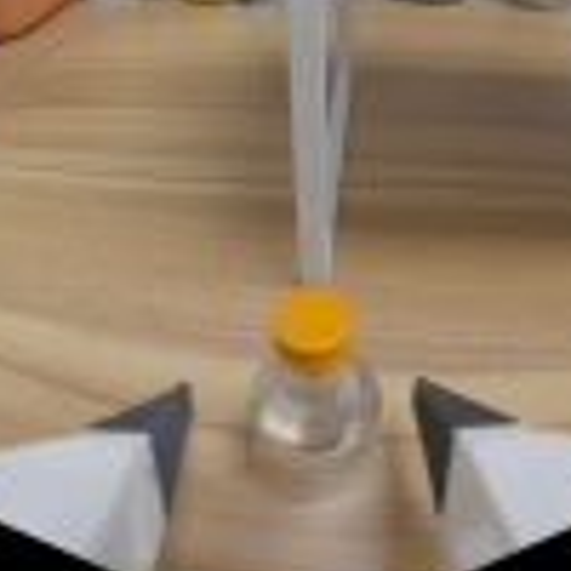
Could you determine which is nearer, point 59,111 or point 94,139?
point 94,139

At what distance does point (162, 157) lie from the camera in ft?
1.03

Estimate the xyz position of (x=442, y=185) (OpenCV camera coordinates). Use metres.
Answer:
(0.093, -0.056, 0.280)

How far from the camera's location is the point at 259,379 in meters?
0.14

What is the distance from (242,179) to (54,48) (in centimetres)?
32.7

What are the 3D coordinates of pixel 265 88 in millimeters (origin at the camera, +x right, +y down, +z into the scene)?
(-16, -151, 364)

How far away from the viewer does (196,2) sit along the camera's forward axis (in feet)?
1.66

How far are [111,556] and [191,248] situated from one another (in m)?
0.20

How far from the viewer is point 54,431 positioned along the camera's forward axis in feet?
0.64

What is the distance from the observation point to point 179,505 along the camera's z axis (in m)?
0.18

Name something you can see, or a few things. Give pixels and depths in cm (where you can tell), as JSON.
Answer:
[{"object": "small clear bottle", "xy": [311, 402]}, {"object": "wooden counter", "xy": [82, 225], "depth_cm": 27.5}]

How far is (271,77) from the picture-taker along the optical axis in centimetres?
37.4

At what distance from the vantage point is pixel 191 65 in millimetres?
396

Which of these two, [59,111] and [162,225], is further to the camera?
[59,111]

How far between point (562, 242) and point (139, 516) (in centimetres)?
24.3

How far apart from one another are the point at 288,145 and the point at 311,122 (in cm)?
15.3

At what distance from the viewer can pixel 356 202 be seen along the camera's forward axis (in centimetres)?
27.6

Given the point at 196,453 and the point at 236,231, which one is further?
the point at 236,231
